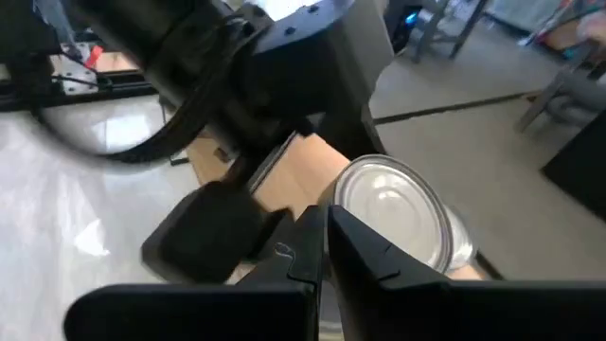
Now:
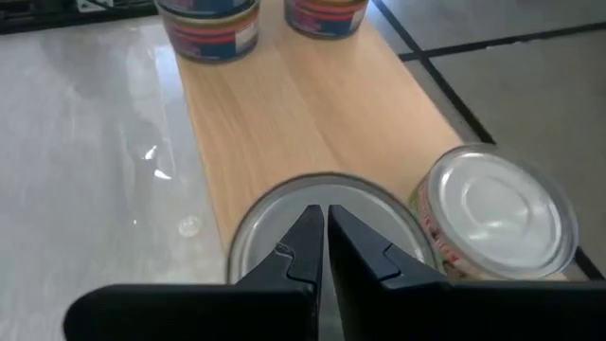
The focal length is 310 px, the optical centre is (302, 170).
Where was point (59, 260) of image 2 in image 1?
[48, 321]
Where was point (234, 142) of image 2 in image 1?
hidden
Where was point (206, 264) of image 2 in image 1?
hidden
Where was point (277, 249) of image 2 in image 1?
on the gripper
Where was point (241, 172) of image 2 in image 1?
hidden
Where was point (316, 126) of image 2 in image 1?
[294, 179]
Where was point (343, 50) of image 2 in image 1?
hidden
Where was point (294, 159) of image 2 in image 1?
[280, 204]
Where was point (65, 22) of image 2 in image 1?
[50, 103]
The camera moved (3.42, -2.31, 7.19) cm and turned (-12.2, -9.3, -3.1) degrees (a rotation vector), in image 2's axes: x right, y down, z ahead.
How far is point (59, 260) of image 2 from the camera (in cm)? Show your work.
Same point in image 1: (48, 321)
Lens distortion: small
Without the rotation = (48, 321) rotated by (12.2, 9.3, 3.1) degrees = (131, 225)
Shift in x = 131 - 59 = 72 px
Pixels from centre = 131 - 302 = -171 px
Depth = (focal length × move right - pixels from centre × move ahead) / shift = (310 × 3.42 - (-171) × 7.19) / 72 = (1060.2 - (-1229.49)) / 72 = 2289.69 / 72 = 31.8 cm
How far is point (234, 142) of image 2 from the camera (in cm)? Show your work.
Same point in image 1: hidden, so can't triangulate
Depth by eye ≈ 22.8 cm
